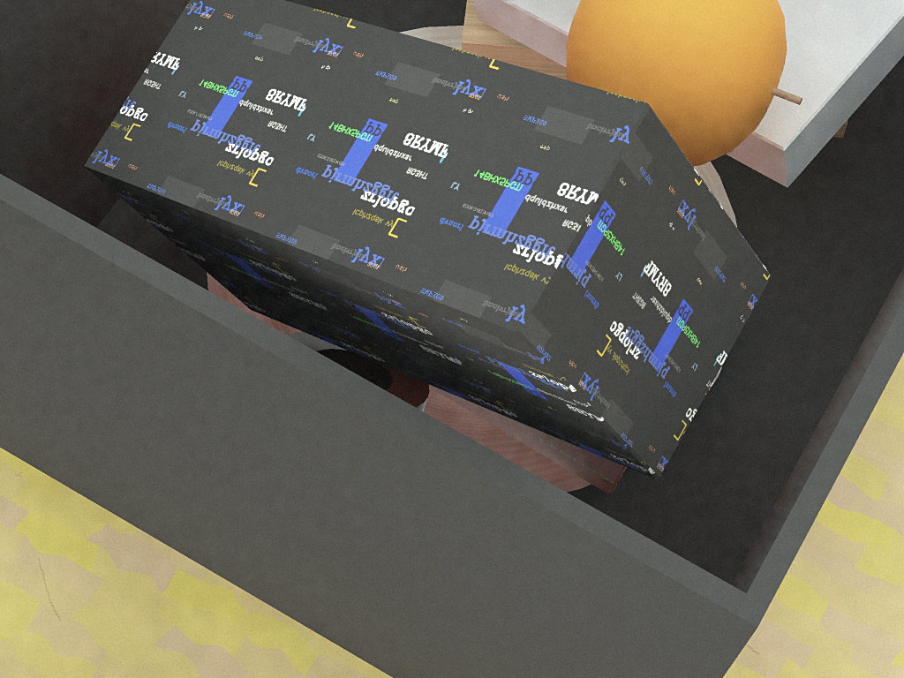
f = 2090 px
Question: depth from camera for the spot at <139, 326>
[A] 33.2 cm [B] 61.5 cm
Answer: [B] 61.5 cm

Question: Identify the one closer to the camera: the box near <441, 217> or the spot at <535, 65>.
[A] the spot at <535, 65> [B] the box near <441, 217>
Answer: [B] the box near <441, 217>

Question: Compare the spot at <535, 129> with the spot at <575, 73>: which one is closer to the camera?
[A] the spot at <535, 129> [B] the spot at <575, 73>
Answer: [A] the spot at <535, 129>

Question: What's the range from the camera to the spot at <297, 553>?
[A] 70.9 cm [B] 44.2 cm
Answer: [A] 70.9 cm

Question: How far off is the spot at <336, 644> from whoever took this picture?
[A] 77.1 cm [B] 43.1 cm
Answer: [A] 77.1 cm

